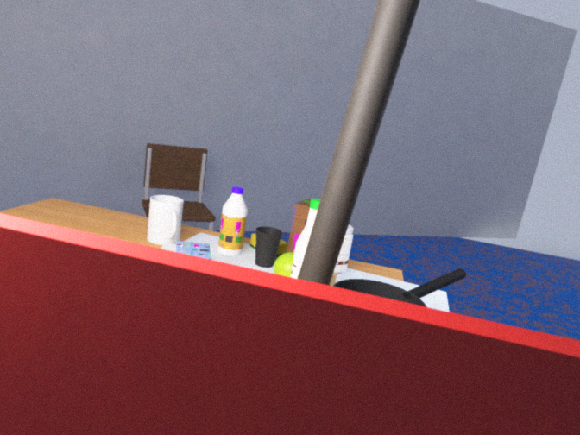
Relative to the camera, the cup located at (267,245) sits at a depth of 1.119 m.
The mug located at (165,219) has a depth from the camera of 1.167 m.
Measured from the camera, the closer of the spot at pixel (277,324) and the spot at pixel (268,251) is the spot at pixel (277,324).
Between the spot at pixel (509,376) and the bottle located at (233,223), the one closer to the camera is the spot at pixel (509,376).
